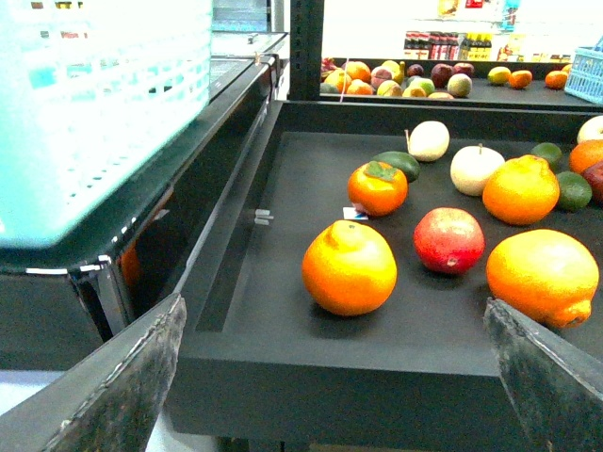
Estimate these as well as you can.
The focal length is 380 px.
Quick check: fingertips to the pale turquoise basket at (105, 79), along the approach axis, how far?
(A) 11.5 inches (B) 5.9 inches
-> B
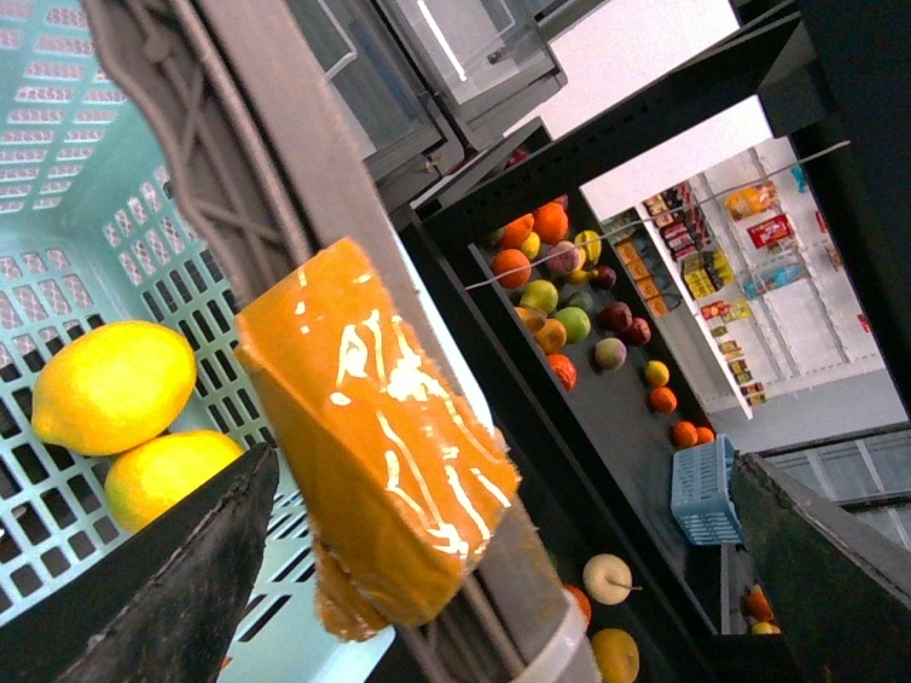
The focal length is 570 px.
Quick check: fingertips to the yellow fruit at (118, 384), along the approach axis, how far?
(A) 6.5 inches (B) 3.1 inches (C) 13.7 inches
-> A
